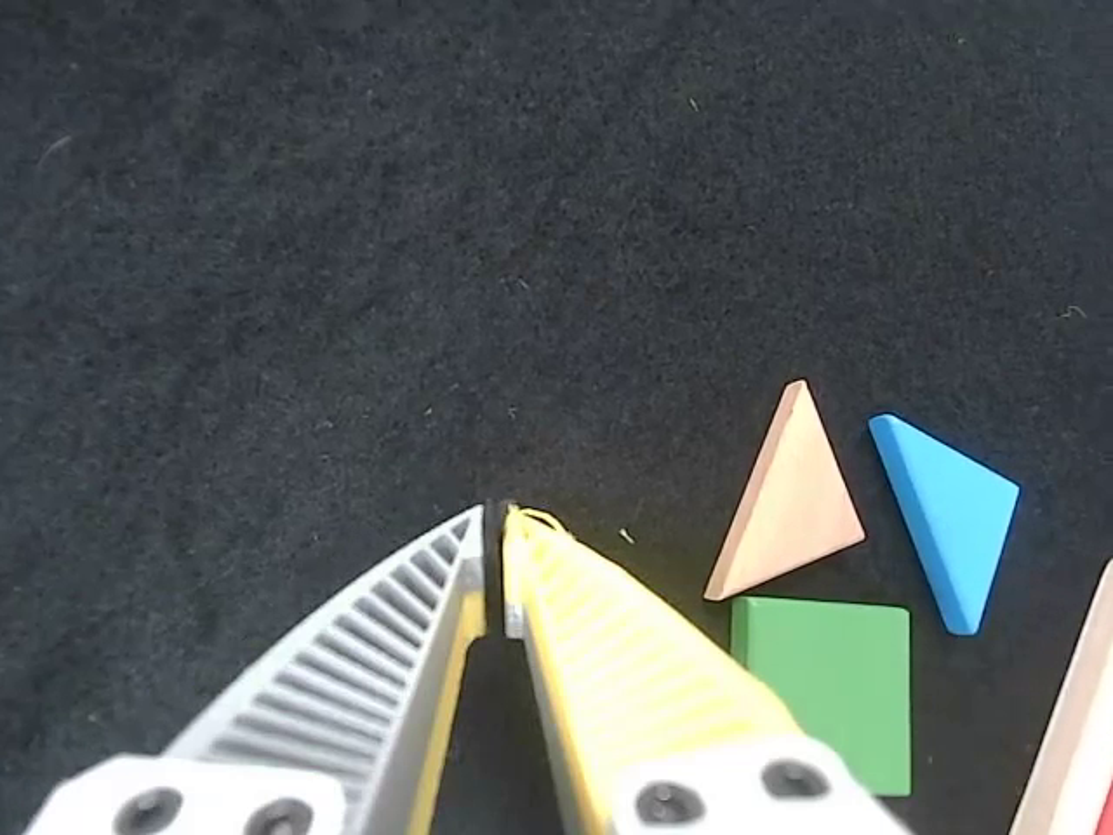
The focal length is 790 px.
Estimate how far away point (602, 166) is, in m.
0.171
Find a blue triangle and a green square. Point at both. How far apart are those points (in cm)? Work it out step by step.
Blue triangle: pixel (948, 512), depth ≈ 16.4 cm
Green square: pixel (825, 677), depth ≈ 15.1 cm
Offset across the image ≈ 4.2 cm
Depth offset = 16.4 - 15.1 = 1.3 cm
Distance = √(offset across the image² + depth offset²) = √(4.2² + 1.3²) = 4.4 cm
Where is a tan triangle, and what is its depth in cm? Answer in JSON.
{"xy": [790, 494], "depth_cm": 15.7}
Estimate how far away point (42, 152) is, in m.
0.150
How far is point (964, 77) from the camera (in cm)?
19.2
